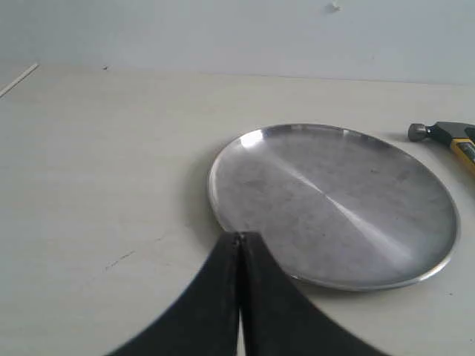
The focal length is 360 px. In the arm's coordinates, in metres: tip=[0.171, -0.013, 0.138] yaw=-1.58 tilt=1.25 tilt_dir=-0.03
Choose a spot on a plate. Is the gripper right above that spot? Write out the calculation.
Plate: pixel (415, 259)
Going straight down, the gripper lands: below the picture
Offset right in the picture ≈ 0.172 m
Offset up in the picture ≈ 0.131 m
Picture right, in the arm's axes = (cos(yaw), sin(yaw)) = (cos(-1.58), sin(-1.58)) = (-0.009, -1.000)
Picture up, in the arm's axes = (-sin(yaw), cos(yaw)) = (1.000, -0.009)
Move = offset right × picture right + offset up × picture up = 0.172 × (-0.009, -1.000) + 0.131 × (1.000, -0.009) = (0.129, -0.173) m
Goal = tip + move = (0.171, -0.013) + (0.129, -0.173) = (0.300, -0.186) m
Distance to move = √(0.129² + (-0.173)²) = 0.216 m
Lined up (within 0.02 m)? 0.216 ≥ 0.02, so no
